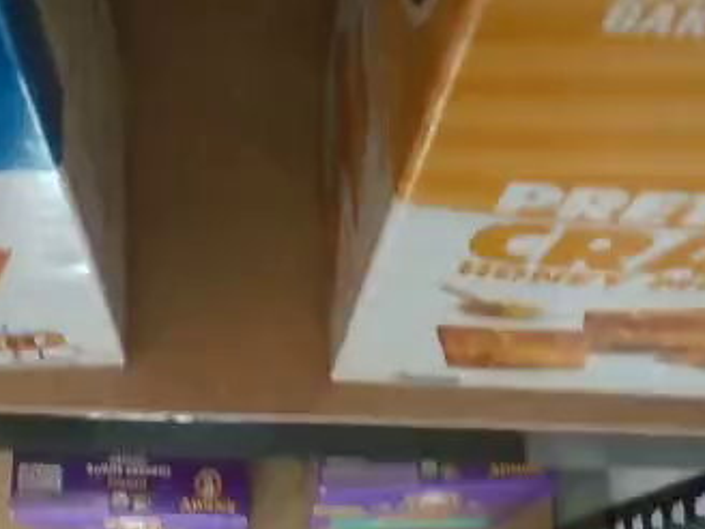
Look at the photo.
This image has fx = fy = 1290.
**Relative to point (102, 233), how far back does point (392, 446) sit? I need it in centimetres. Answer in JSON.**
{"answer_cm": 9.1}

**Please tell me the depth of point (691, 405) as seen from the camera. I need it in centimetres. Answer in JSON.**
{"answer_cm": 30.8}

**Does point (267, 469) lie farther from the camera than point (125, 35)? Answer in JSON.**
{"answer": true}

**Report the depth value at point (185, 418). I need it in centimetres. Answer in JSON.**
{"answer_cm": 30.4}

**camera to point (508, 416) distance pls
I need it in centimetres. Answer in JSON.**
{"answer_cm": 30.8}

